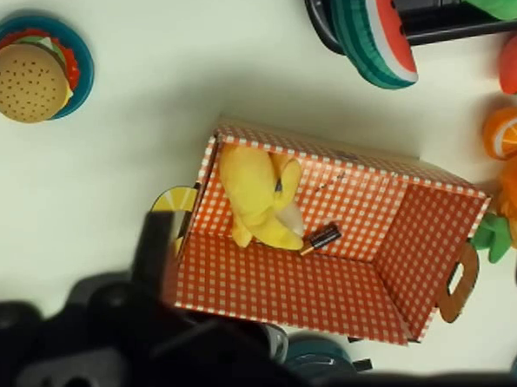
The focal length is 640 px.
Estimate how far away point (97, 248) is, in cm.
67.8
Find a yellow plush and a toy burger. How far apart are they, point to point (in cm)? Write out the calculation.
Yellow plush: pixel (258, 175), depth ≈ 58.7 cm
Toy burger: pixel (38, 64), depth ≈ 52.4 cm
Offset in the image plane ≈ 20.7 cm
Depth offset = 58.7 − 52.4 = 6.3 cm
Distance = √(offset in the image plane² + depth offset²) = √(20.7² + 6.3²) = 21.6 cm
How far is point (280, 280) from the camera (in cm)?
65.6
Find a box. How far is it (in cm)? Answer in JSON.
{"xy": [362, 290], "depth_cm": 67.9}
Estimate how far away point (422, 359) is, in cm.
79.3
